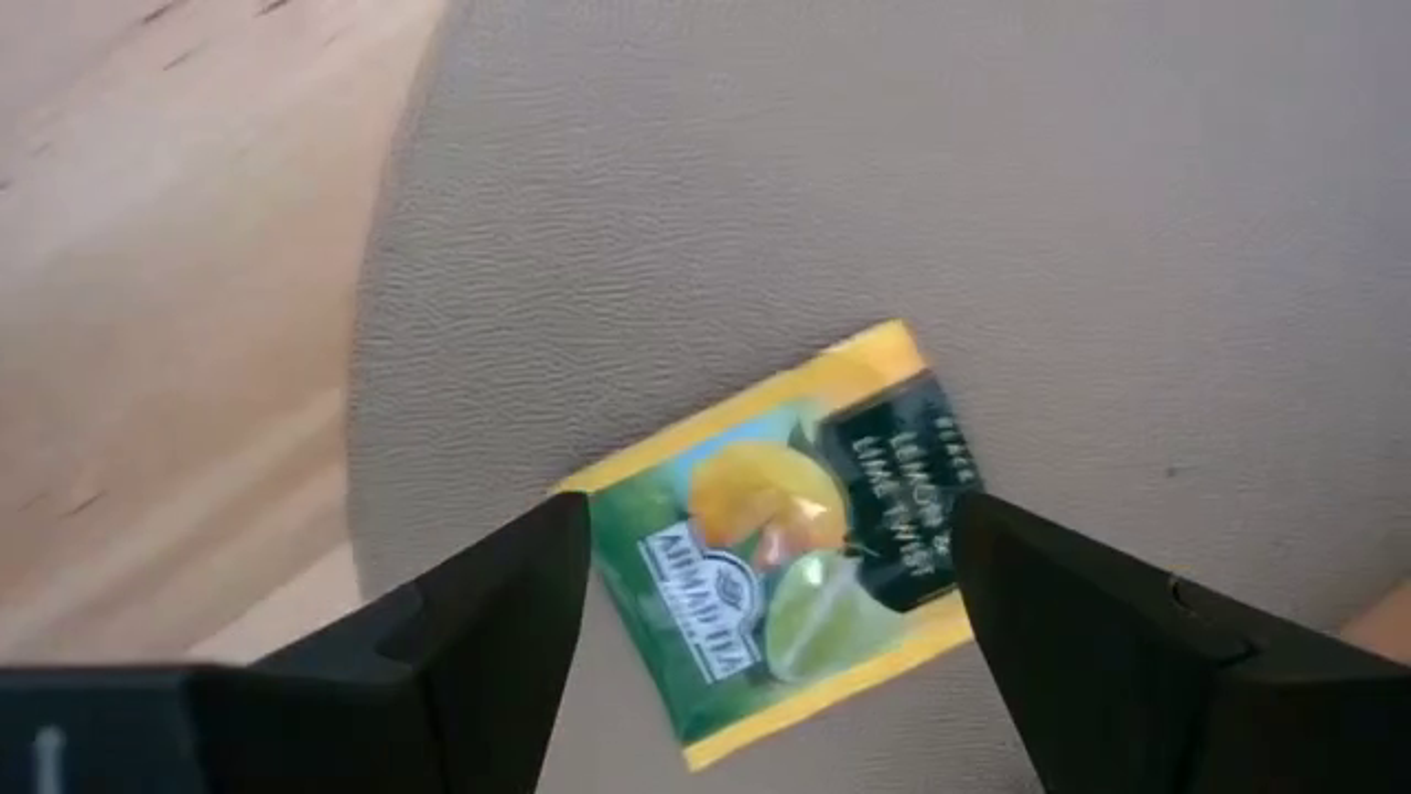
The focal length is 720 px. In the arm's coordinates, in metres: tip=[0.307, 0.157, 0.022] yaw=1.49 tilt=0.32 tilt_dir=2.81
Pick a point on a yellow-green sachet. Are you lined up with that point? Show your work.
Yellow-green sachet: pixel (796, 537)
Where the gripper would land: (753, 498)
Gap right in the picture ~ 0.009 m
Gap up in the picture ~ -0.007 m
Picture right, in the arm's axes = (cos(yaw), sin(yaw)) = (cos(1.49), sin(1.49)) = (0.081, 0.997)
Picture up, in the arm's axes = (-sin(yaw), cos(yaw)) = (-0.997, 0.081)
Move = gap right * picture right + gap up * picture up = 0.009 * (0.081, 0.997) + (-0.007) * (-0.997, 0.081) = (0.008, 0.008) m
New position = tip + move = (0.307, 0.157) + (0.008, 0.008) = (0.315, 0.165) m
Length of the move = sqrt(0.008**2 + 0.008**2) = 0.011 m
Lined up (within 0.02 m)? 0.011 < 0.02, so yes
